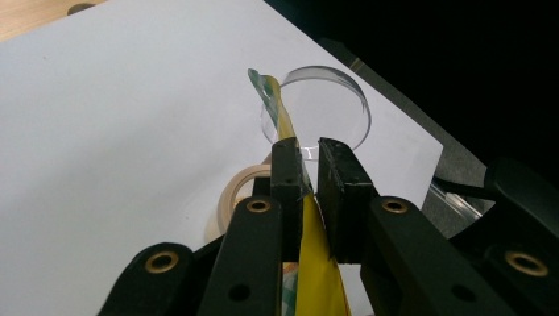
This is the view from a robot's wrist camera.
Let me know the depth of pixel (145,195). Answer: 284 millimeters
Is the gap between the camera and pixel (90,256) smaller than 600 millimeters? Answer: Yes
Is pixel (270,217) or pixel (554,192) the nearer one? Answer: Pixel (270,217)
